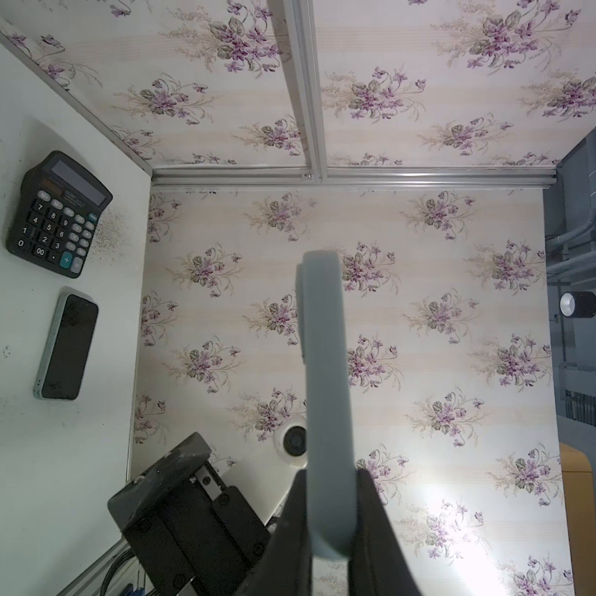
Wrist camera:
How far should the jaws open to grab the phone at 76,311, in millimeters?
63 millimetres
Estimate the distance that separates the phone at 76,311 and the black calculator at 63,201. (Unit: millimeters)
159 millimetres
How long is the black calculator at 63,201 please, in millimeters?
147 millimetres
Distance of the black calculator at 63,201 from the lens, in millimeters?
485 millimetres
